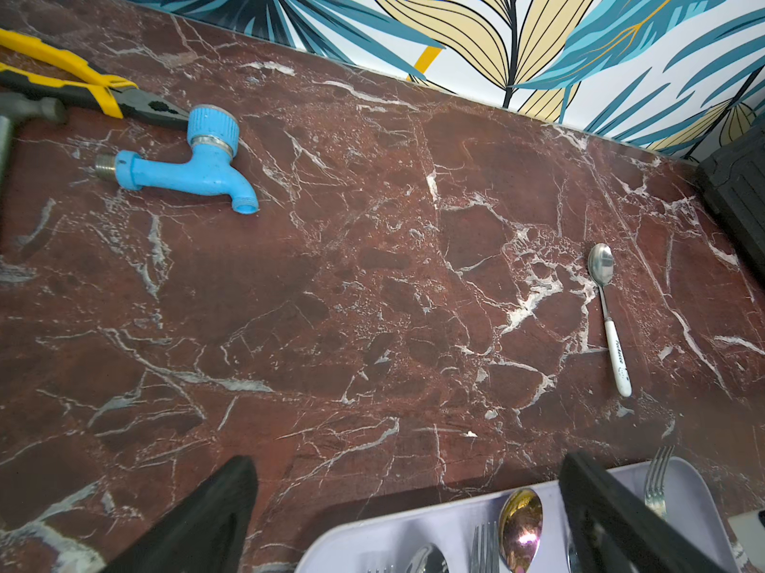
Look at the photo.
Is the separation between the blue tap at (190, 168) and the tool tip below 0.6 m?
Yes
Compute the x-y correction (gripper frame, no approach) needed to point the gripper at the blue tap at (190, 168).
Left 0.174 m, then up 0.050 m
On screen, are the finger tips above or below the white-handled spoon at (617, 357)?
Below
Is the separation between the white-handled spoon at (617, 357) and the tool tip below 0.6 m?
Yes
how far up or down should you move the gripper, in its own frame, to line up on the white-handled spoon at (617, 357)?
Down 0.133 m
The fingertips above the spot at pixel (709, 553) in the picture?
Yes
